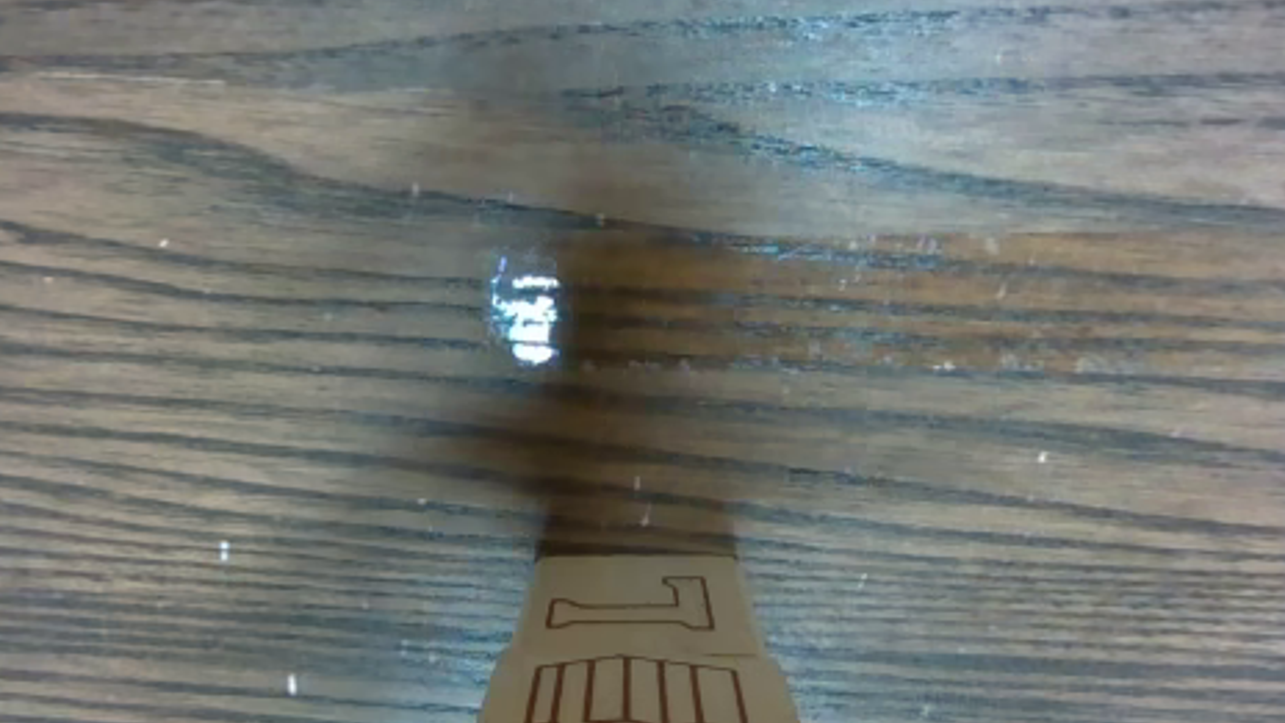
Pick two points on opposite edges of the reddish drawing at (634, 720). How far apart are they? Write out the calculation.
Actual size ≈ 2.1 cm
Edges: (527, 720), (746, 720)
Apparent size = 746 - 527 = 219 px
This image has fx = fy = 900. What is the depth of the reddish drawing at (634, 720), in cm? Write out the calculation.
Depth = focal length × actual size / apparent size = 900 × 2.1 / 219 = 8.6 cm
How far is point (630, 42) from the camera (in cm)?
11.1
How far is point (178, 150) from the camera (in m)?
0.116
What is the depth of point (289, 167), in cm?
11.6
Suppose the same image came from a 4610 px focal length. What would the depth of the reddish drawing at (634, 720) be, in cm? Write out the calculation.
Depth = focal length × actual size / apparent size = 4610 × 2.1 / 219 = 44.2 cm
